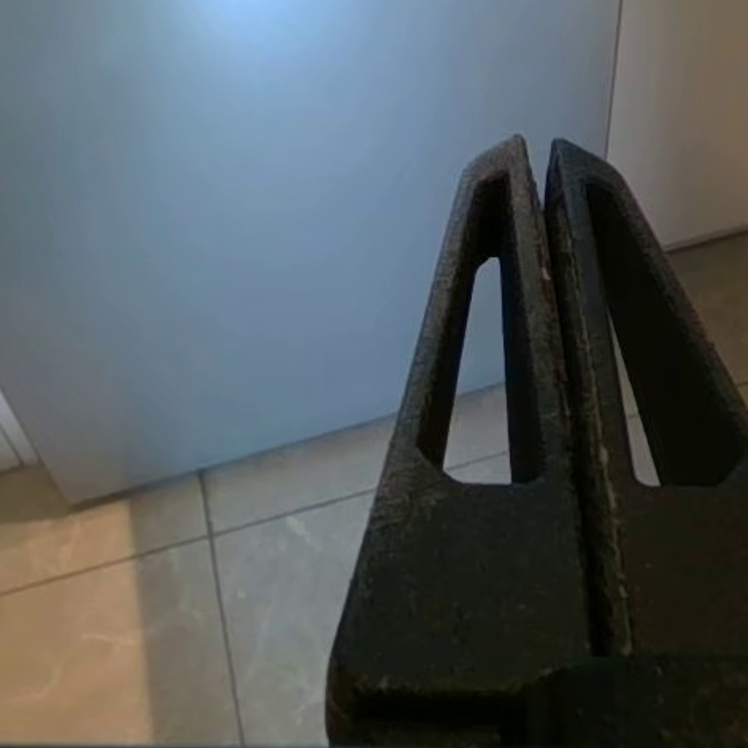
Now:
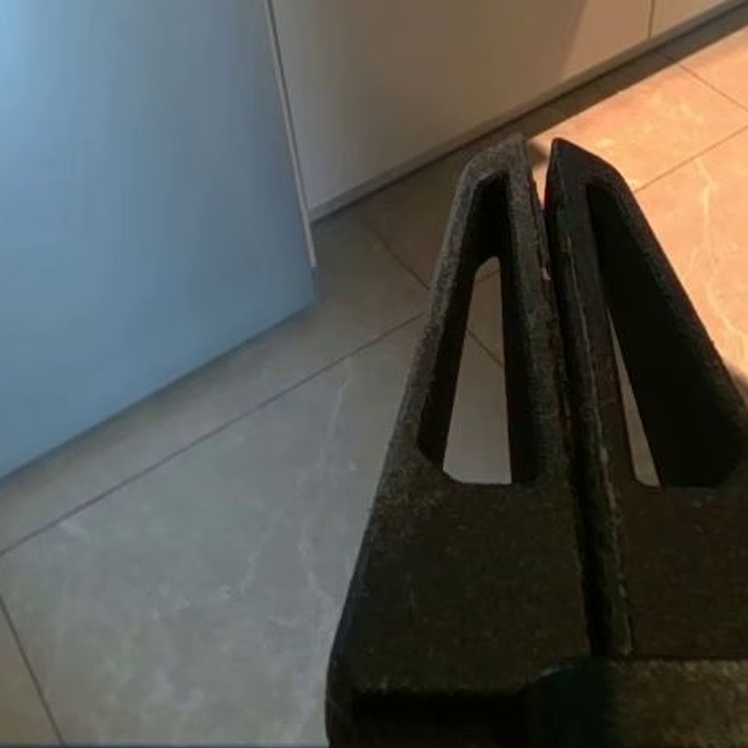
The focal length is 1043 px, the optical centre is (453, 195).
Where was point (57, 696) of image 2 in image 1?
[248, 695]
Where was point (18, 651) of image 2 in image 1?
[222, 635]
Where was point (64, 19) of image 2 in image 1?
[413, 41]
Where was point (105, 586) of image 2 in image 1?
[315, 596]
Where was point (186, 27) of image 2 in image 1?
[529, 68]
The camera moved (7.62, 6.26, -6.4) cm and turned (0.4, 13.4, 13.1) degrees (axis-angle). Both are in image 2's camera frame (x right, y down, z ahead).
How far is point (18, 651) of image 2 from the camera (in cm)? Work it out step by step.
Match in image 1: (222, 635)
Lens distortion: small
Without the rotation = (222, 635) rotated by (-0.4, -13.4, -13.1) degrees = (68, 749)
Parallax in y = 749 − 651 = 98 px
Pixels from centre = 749 − 195 = 554 px
Depth = (focal length × move down − pixels from centre × move ahead) ÷ parallax = (1043 × 6.26 − 554 × (-6.4)) ÷ 98 = (6529.18 − (-3545.6)) ÷ 98 = 10074.78 ÷ 98 = 102.8 cm
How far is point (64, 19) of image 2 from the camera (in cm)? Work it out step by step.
Match in image 1: (413, 41)
Lens distortion: small
Without the rotation = (413, 41) rotated by (-0.4, -13.4, -13.1) degrees = (129, 84)
Parallax in x = 129 − 64 = 65 px
Pixels from centre = 129 − 453 = -324 px
Depth = (focal length × move right − pixels from centre × move ahead) ÷ parallax = (1043 × 7.62 − (-324) × (-6.4)) ÷ 65 = (7947.66 − 2073.6) ÷ 65 = 5874.06 ÷ 65 = 90.4 cm
